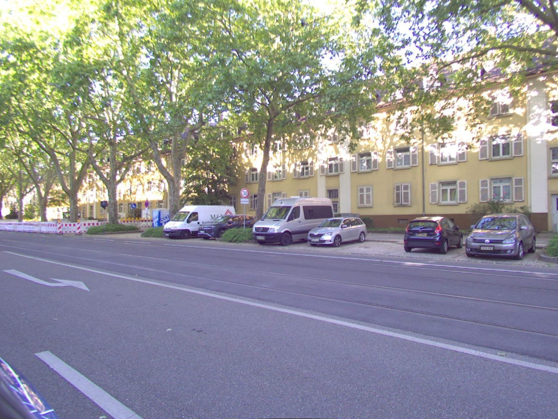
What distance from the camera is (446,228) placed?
13.7 m

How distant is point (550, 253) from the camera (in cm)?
1160

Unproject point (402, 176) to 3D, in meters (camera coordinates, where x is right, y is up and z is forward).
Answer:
(10.02, 2.58, 27.72)

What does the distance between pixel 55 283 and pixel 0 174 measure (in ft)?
242

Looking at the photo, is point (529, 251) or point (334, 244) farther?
point (334, 244)

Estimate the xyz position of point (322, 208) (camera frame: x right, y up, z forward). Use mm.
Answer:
(2634, 60, 21035)

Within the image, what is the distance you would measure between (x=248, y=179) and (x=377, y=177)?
1567 cm

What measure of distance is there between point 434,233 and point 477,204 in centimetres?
1323

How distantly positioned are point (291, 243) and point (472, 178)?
1480 cm

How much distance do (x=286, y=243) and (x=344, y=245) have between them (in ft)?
10.0

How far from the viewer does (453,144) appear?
2568cm

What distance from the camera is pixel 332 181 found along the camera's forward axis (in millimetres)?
32071

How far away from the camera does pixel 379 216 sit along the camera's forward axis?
28.9 m

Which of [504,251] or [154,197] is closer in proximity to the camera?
[504,251]

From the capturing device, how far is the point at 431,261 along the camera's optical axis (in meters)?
11.1

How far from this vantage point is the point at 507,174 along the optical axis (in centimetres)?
2289

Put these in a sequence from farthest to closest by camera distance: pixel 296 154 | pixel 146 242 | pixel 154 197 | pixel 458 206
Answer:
1. pixel 154 197
2. pixel 296 154
3. pixel 458 206
4. pixel 146 242

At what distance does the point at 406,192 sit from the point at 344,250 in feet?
44.7

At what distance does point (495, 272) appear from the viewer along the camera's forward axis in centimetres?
837

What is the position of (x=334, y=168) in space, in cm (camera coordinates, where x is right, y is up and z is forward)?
(522, 371, 3241)

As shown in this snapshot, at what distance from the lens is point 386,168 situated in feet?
93.7

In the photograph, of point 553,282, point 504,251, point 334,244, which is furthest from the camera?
point 334,244
